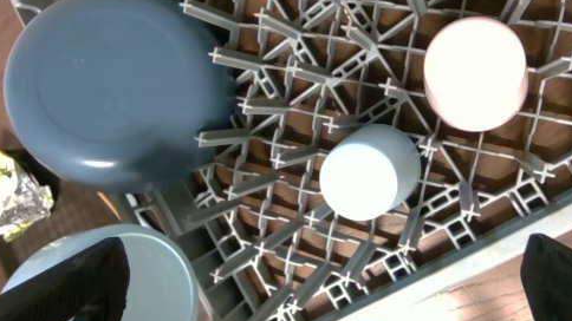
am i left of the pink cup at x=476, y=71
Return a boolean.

true

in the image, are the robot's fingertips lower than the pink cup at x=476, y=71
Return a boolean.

true

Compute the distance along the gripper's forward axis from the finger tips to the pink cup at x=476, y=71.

15.1 cm

